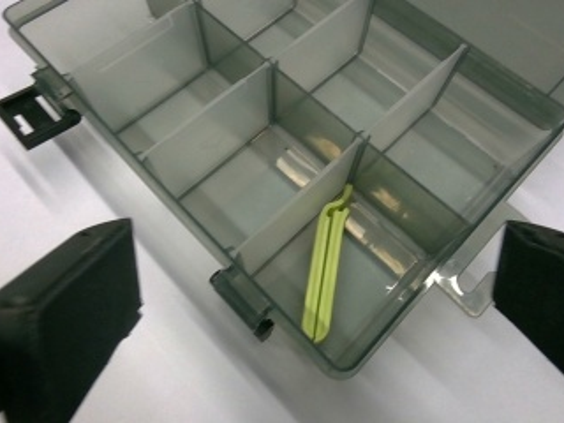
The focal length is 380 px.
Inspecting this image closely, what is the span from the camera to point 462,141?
18.3 cm

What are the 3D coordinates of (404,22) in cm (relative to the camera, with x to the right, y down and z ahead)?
(5.5, -8.5, 17.0)

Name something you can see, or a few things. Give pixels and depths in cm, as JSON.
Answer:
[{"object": "green tweezers", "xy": [325, 265], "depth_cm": 15.5}]

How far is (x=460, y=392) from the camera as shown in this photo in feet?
0.47

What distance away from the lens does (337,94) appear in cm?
19.3

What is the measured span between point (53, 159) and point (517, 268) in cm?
19.0

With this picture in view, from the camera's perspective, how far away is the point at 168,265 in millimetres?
161

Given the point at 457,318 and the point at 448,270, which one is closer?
the point at 448,270

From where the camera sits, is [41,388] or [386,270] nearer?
[41,388]

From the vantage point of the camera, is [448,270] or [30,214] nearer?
[448,270]

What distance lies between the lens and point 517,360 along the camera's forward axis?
147 mm

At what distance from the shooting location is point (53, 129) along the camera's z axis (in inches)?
6.07

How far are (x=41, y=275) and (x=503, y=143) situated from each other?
19.2cm

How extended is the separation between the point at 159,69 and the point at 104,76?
0.087 feet

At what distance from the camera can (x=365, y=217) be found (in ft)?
0.55

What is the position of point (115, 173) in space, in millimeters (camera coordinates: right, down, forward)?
(-77, -18, 177)

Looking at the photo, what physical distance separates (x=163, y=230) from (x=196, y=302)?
3.5cm

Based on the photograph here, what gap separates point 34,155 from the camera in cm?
18.1
